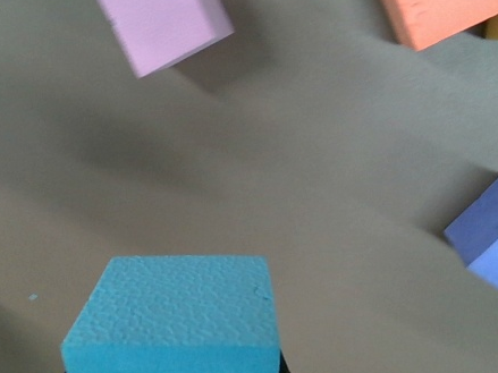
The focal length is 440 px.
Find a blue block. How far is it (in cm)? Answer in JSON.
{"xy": [170, 350], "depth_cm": 12.2}
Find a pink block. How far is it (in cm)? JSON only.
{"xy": [166, 13], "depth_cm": 28.0}
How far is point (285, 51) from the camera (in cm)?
33.1
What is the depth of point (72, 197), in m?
0.425
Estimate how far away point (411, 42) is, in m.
0.265
